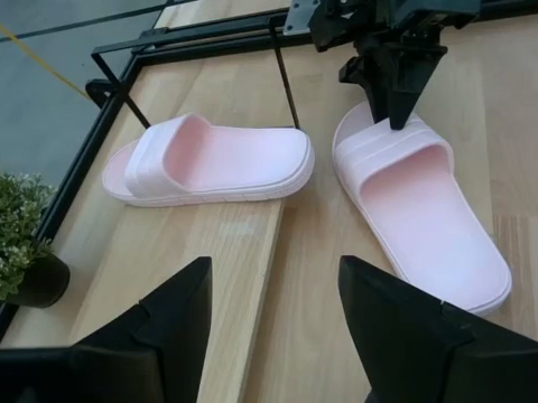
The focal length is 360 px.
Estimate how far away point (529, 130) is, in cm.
37.1
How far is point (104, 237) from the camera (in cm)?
48.9
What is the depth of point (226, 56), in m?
0.615
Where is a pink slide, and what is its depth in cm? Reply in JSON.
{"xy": [392, 163], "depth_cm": 34.2}
